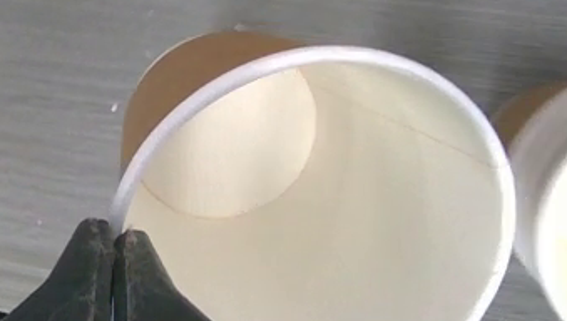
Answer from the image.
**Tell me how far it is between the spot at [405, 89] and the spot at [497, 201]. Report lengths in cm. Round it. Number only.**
3

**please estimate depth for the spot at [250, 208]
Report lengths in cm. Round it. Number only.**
22

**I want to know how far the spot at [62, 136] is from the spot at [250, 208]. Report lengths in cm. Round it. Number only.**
19

